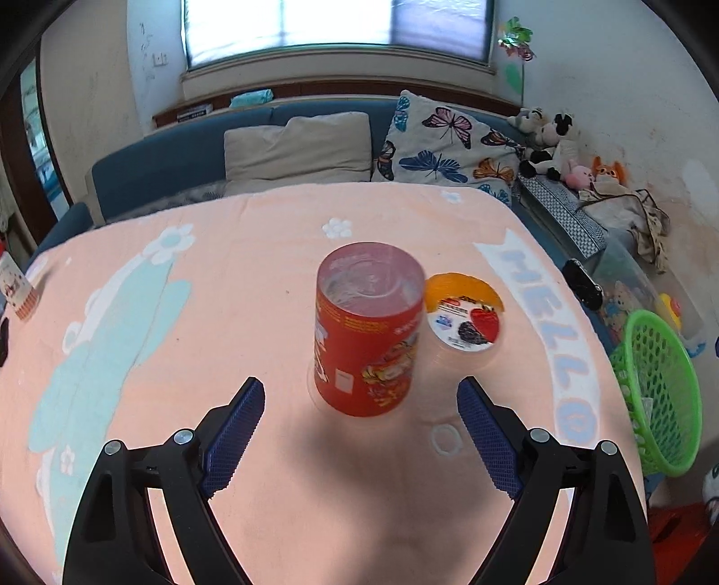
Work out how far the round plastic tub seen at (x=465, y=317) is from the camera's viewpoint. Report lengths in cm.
In this image, the depth of the round plastic tub seen at (x=465, y=317) is roughly 24.6 centimetres.
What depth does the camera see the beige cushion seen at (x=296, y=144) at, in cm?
The beige cushion seen at (x=296, y=144) is at a depth of 88.3 centimetres.
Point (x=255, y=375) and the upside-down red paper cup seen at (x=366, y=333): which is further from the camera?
Between point (x=255, y=375) and the upside-down red paper cup seen at (x=366, y=333), the object deeper in the scene is point (x=255, y=375).
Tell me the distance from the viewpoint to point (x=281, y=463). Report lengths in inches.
Point (x=281, y=463) appears at a camera distance of 7.0 inches.
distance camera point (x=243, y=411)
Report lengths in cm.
Point (x=243, y=411) has a depth from the camera of 9.2 centimetres.
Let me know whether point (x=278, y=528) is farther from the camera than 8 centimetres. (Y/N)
Y
